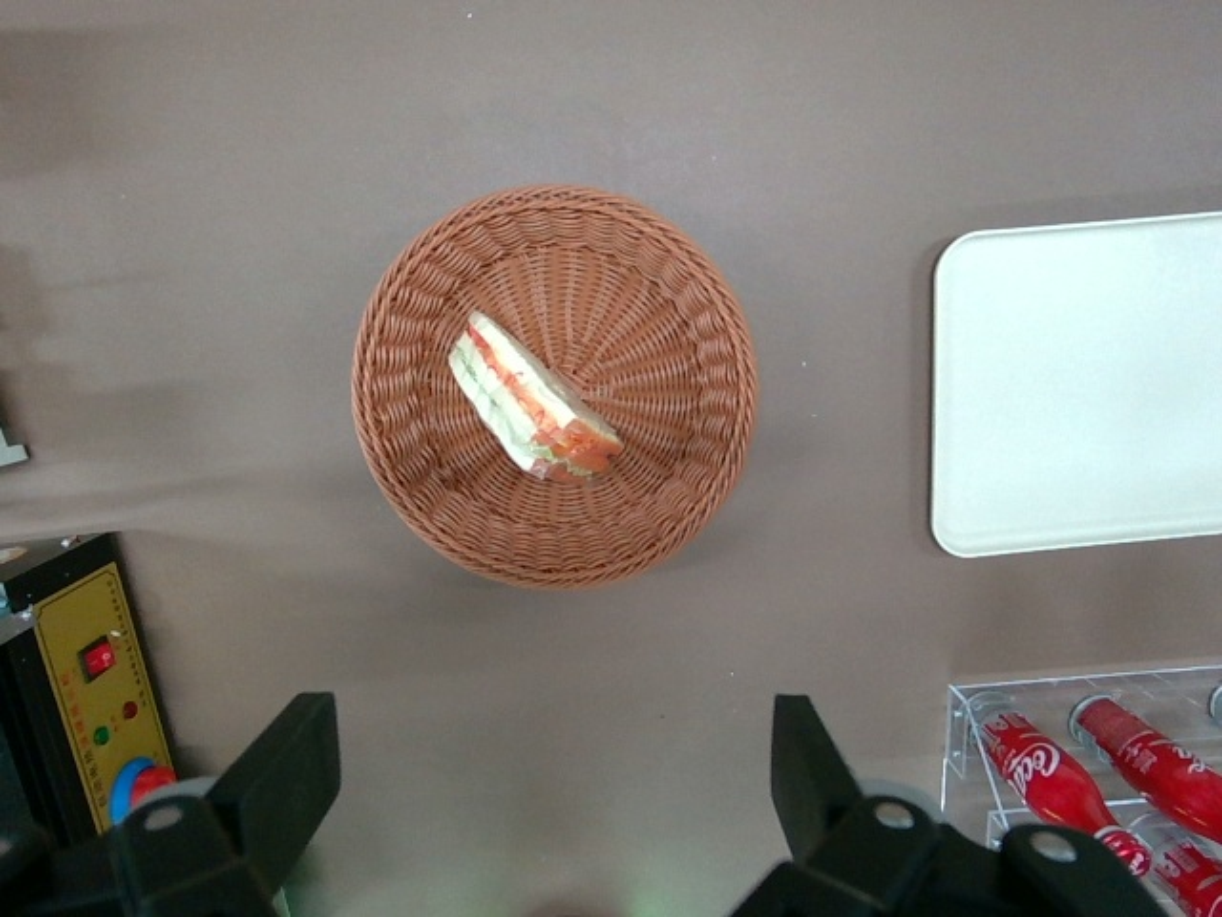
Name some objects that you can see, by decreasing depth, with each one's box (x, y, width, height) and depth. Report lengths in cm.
1. clear plastic bin: [941, 665, 281, 183], 68.9 cm
2. white tray: [932, 212, 290, 344], 59.9 cm
3. red soda bottle: [1069, 695, 153, 147], 56.7 cm
4. brown wicker basket: [353, 185, 405, 403], 56.5 cm
5. red soda bottle: [968, 692, 183, 183], 55.1 cm
6. black and yellow machine: [0, 535, 174, 311], 54.7 cm
7. wrapped sandwich: [449, 311, 173, 170], 47.4 cm

